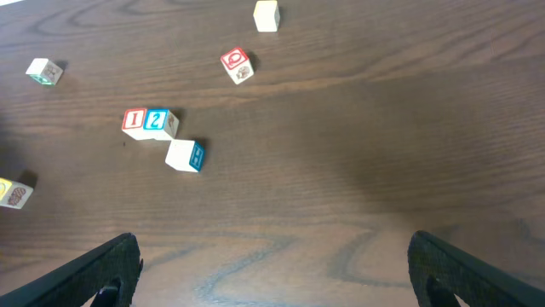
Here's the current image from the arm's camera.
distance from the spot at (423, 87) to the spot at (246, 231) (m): 0.266
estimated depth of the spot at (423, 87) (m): 0.327
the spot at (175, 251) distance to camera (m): 0.308
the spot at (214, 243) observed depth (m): 0.304
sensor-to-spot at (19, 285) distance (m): 0.330
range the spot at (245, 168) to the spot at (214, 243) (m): 0.091
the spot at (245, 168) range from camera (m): 0.331
